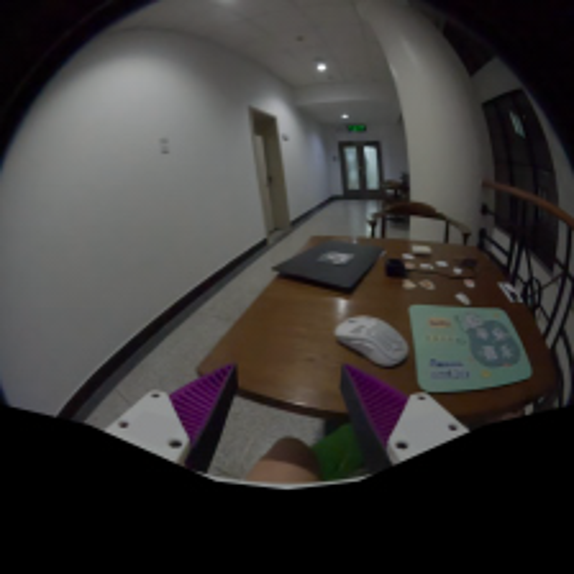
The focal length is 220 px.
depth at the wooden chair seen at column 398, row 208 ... 1321 millimetres
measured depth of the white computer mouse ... 303 millimetres
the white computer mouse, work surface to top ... 39 millimetres
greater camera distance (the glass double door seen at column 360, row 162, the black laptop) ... the glass double door
